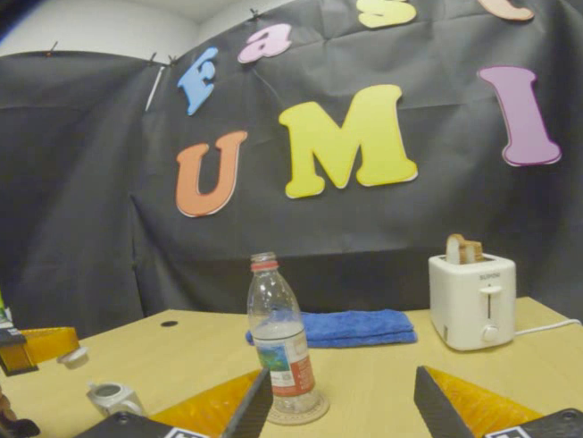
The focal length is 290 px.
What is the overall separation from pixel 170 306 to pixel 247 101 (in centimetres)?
89.6

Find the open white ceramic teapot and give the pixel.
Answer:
[114,398]

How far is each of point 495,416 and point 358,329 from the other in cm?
48.1

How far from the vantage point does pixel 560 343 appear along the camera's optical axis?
10.45 inches

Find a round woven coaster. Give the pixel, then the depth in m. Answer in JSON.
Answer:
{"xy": [303, 417], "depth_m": 0.267}

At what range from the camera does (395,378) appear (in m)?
0.334

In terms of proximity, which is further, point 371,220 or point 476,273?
point 371,220

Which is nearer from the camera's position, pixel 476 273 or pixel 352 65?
pixel 476 273

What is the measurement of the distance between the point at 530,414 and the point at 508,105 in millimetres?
777

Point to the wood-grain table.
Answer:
[574,374]

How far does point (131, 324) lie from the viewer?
2.580 ft

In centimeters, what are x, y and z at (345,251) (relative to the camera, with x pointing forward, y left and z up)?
(68.5, -13.0, -9.0)

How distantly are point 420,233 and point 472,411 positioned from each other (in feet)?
1.931

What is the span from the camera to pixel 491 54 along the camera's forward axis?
553 millimetres

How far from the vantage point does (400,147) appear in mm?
654

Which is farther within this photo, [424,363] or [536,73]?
[536,73]

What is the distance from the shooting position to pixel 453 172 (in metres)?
0.582

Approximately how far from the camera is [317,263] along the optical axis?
0.717 m

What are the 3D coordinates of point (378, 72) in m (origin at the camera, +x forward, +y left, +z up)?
(0.722, -0.233, 0.502)

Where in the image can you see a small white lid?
[76, 356]

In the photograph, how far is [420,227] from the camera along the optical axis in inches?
24.02
